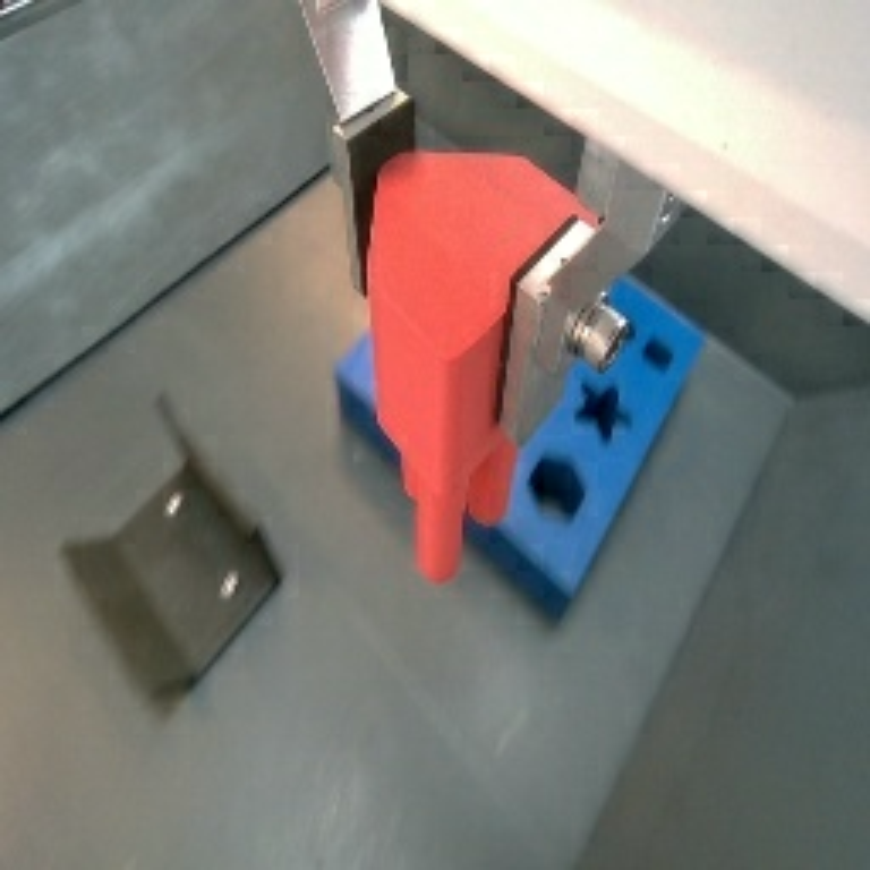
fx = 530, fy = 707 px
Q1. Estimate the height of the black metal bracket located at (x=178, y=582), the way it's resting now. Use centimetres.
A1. 4.8 cm

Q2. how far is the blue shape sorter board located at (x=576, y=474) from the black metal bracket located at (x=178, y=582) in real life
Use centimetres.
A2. 31.1 cm

